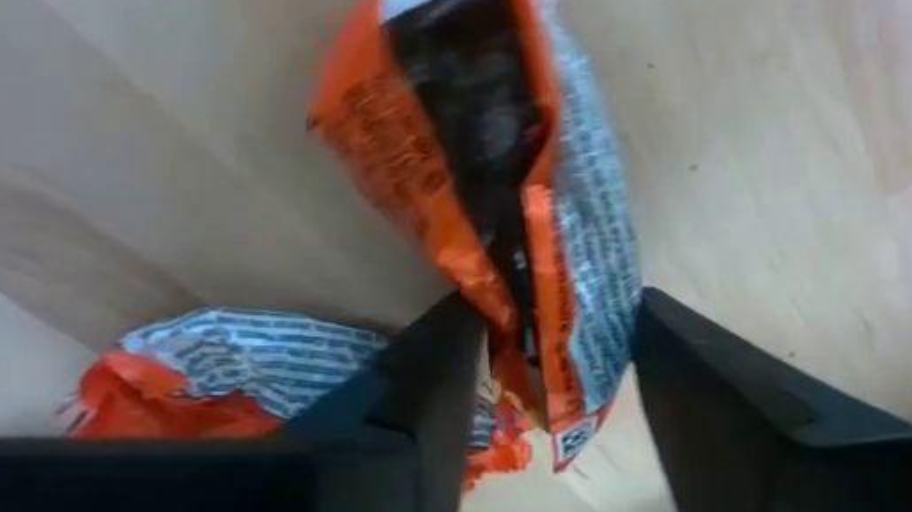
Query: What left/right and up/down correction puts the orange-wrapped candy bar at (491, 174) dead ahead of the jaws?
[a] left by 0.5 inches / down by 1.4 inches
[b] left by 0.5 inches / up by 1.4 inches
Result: b
